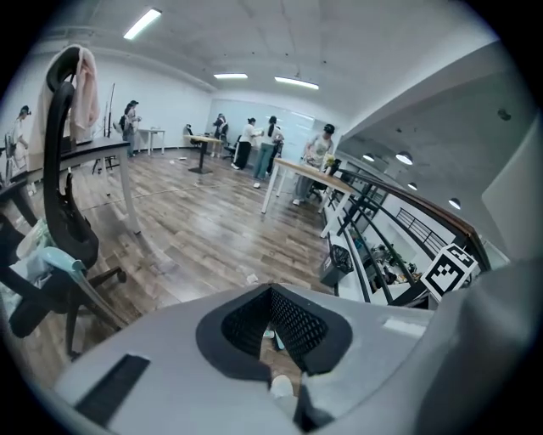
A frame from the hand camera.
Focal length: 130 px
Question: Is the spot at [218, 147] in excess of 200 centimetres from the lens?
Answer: Yes

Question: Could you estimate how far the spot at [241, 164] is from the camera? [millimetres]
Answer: 3910 millimetres

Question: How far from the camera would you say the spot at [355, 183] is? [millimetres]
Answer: 6856 millimetres

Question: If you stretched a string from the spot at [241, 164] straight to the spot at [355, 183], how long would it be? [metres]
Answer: 6.744 metres

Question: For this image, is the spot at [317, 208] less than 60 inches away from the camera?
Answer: No

